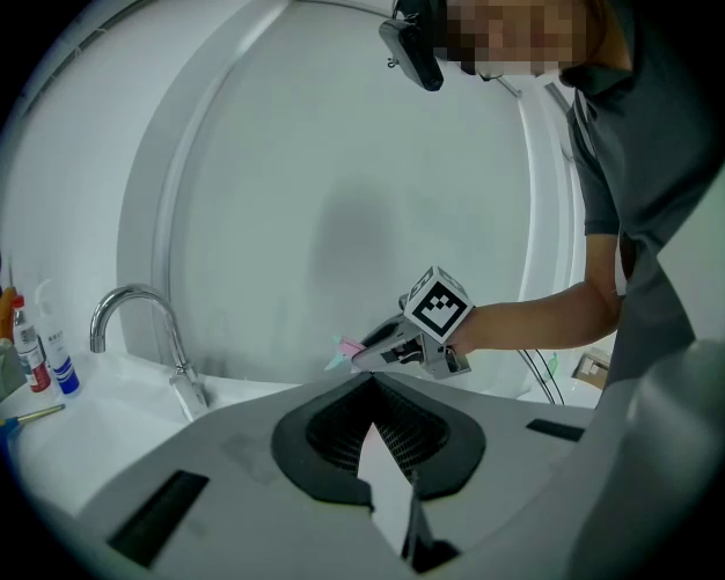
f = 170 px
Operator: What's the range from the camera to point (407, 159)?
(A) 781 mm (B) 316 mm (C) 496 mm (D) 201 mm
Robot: C
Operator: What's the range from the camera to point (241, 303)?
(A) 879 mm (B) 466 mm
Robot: B
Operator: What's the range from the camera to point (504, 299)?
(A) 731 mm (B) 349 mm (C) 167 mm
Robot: A
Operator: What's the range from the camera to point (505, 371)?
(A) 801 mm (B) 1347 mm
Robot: A
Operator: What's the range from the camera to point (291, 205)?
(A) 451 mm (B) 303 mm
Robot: A
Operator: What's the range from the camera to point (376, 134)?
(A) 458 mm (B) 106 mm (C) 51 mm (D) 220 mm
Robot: A
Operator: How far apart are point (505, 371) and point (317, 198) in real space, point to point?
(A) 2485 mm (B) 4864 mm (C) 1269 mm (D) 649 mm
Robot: C
